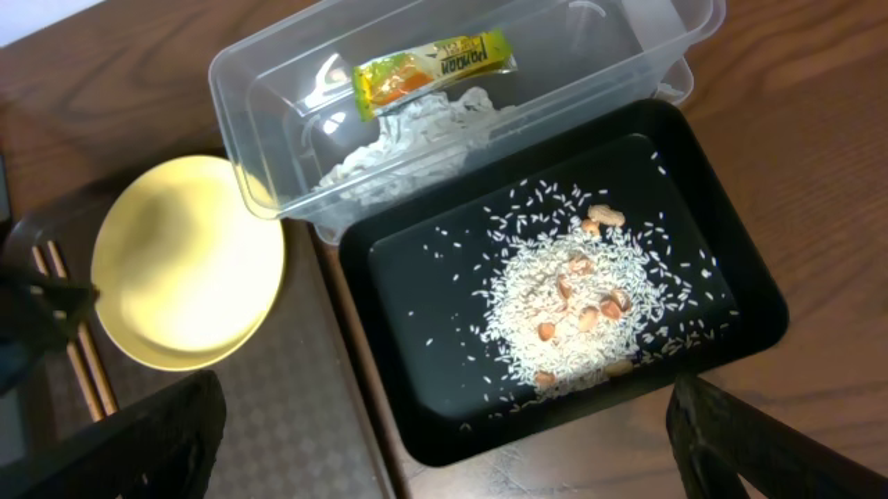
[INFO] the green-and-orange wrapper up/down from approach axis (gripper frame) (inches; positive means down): -1.9
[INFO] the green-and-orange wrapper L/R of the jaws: left
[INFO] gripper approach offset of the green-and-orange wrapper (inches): 12.6
